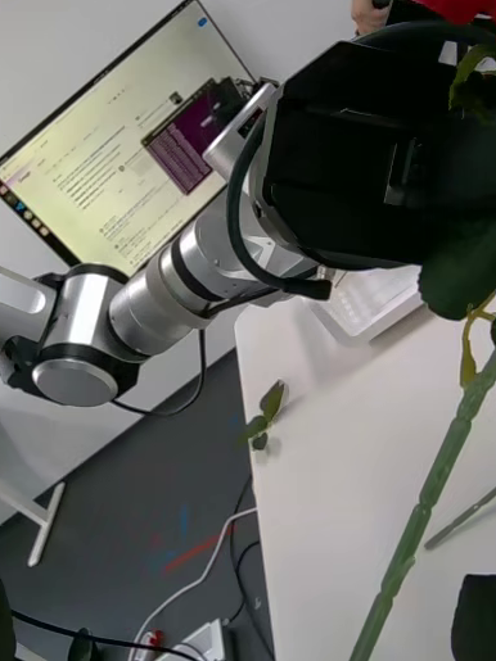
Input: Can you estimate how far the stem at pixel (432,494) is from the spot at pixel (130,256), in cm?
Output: Looks like 199.3 centimeters.
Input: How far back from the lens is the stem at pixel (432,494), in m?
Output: I'd say 0.152 meters.
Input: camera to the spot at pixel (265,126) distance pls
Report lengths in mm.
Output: That's 198 millimeters.
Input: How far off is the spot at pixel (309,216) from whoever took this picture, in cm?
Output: 17.5 centimeters from the camera.
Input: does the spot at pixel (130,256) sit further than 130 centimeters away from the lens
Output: yes
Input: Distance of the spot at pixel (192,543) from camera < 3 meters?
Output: yes
